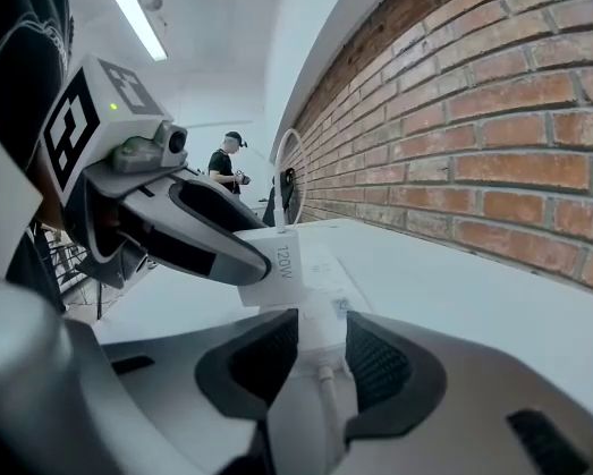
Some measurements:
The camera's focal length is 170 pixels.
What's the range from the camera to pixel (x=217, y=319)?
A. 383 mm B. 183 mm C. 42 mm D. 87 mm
B
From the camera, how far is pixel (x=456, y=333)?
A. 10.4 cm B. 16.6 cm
A
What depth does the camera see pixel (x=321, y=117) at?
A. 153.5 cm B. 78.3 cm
B
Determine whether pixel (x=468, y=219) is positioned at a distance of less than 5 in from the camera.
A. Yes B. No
B
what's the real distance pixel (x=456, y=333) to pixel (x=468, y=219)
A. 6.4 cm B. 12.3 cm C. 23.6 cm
C
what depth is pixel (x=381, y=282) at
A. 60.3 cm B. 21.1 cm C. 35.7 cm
B
